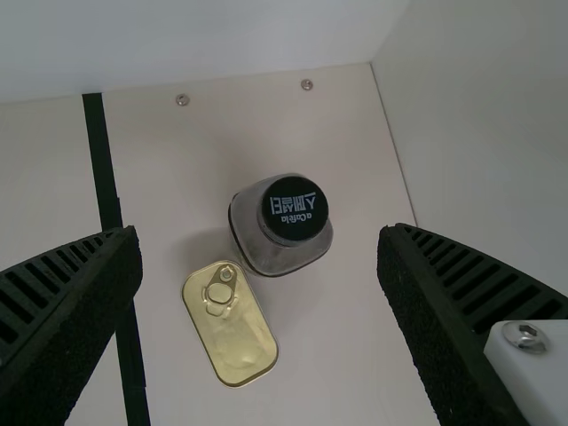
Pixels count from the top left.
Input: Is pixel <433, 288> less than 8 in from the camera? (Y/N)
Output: Y
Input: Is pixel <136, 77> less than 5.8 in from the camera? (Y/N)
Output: N
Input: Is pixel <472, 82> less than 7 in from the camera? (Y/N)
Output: N
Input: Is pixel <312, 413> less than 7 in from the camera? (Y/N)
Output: N
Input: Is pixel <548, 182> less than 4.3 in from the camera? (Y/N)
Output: N
